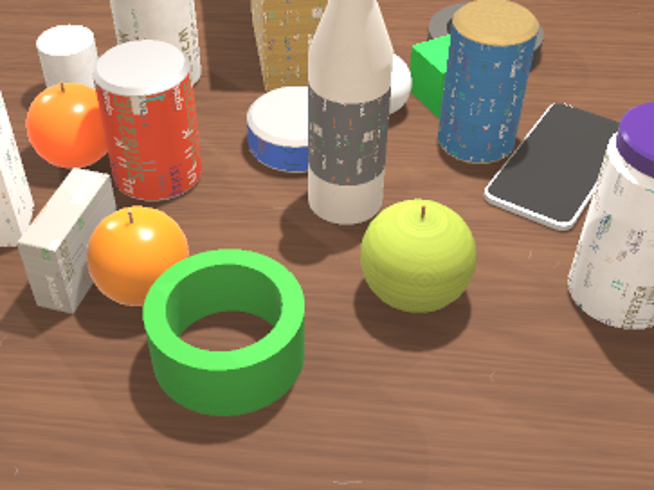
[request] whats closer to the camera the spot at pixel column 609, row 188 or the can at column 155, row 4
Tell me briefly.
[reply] The spot at pixel column 609, row 188 is in front.
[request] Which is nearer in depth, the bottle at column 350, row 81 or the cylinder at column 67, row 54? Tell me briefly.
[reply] The bottle, it seems.
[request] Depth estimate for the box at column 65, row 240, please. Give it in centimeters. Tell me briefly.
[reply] Around 58.6 cm.
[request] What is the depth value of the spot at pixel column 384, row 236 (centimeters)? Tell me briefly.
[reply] Around 58.7 cm.
